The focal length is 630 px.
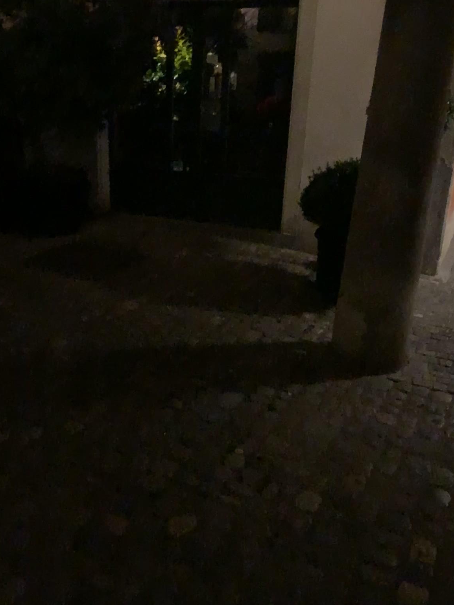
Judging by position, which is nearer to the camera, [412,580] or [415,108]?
[412,580]

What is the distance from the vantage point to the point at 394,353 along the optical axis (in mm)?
3458

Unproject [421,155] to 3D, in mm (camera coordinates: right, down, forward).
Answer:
(969, -733, 3161)

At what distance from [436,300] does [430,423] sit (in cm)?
186

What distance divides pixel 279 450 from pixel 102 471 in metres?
0.75

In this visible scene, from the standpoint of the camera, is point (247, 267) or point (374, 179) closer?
point (374, 179)

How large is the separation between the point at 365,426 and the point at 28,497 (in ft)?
4.97

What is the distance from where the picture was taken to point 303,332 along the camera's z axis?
153 inches

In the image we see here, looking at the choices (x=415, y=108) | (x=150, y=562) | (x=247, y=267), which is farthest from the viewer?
(x=247, y=267)

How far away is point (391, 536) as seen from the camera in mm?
2182

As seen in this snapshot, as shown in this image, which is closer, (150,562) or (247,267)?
(150,562)

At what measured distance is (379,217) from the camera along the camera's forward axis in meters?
3.19

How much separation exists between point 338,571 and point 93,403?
1.36 meters

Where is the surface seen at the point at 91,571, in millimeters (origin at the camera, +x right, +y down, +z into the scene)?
(-416, 822, 1898)

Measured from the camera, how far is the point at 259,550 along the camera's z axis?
2066mm

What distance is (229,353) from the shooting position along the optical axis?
353 cm

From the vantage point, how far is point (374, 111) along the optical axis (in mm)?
3131

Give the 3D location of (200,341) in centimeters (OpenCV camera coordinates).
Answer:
(-16, 23, 364)

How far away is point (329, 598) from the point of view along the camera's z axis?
190cm

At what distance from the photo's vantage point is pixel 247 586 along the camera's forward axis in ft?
6.27

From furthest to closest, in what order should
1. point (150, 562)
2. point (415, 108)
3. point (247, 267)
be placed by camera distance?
1. point (247, 267)
2. point (415, 108)
3. point (150, 562)

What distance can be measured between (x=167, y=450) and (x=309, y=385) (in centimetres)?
99

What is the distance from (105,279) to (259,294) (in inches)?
43.6
